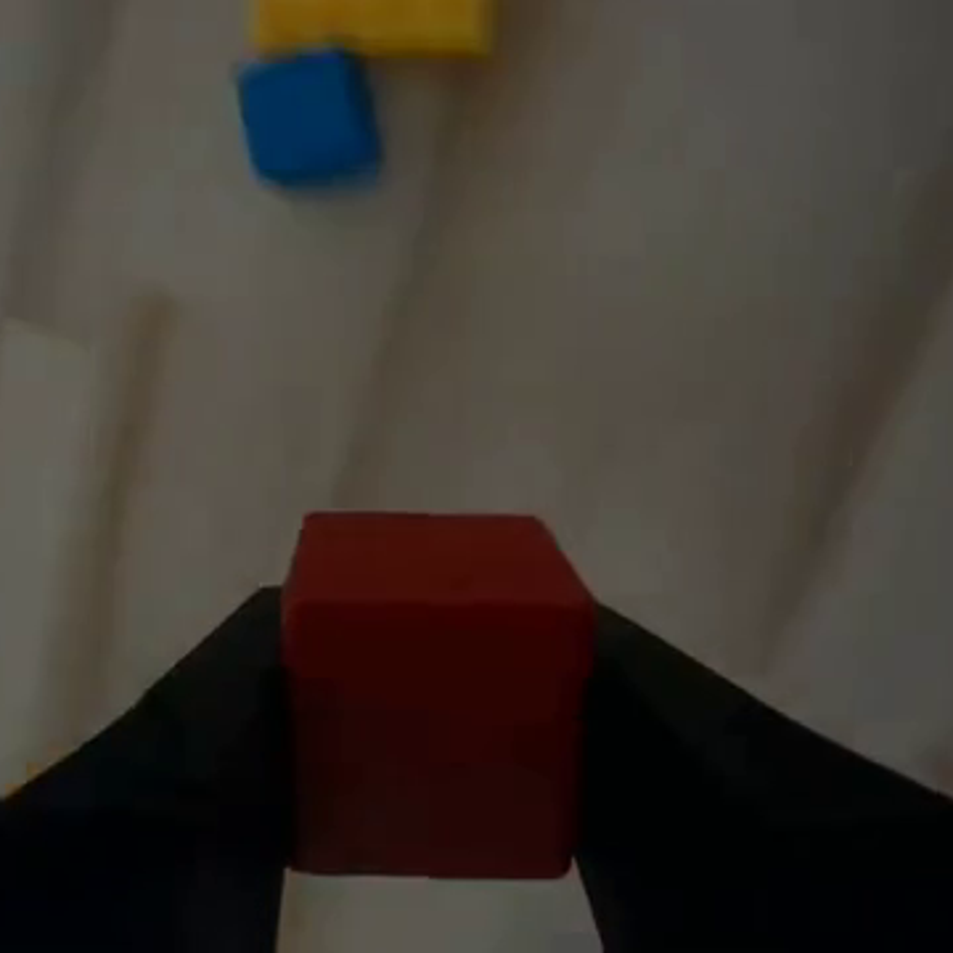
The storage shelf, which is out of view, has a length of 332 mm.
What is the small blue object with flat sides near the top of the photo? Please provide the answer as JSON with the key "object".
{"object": "block"}
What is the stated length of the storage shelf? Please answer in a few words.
332 mm
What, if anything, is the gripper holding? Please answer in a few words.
A red block
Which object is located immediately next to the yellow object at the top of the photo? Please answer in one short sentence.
A blue block is next to the yellow object.
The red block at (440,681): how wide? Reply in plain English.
Just about 28 millimetres.
